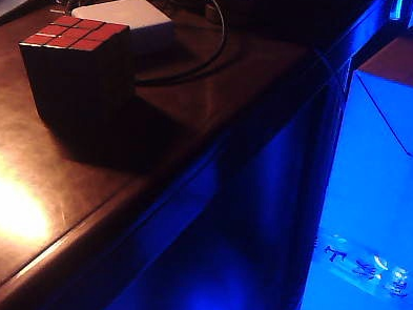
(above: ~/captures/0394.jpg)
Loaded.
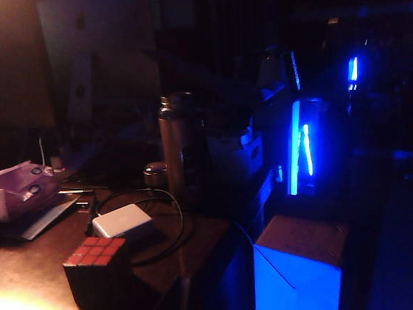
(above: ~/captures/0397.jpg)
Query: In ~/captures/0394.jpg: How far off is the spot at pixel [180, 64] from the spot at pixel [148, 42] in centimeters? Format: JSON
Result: {"result_cm": 3.9}
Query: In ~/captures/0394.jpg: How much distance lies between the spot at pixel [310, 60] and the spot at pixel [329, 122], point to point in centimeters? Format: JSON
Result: {"result_cm": 36.6}
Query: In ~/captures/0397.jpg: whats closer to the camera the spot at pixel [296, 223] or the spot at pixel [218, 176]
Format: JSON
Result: {"result": "spot at pixel [296, 223]"}
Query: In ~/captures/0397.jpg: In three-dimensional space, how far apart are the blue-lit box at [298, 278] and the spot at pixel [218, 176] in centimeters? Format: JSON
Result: {"result_cm": 30.3}
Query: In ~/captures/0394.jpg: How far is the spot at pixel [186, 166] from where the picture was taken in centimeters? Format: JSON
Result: {"result_cm": 32.9}
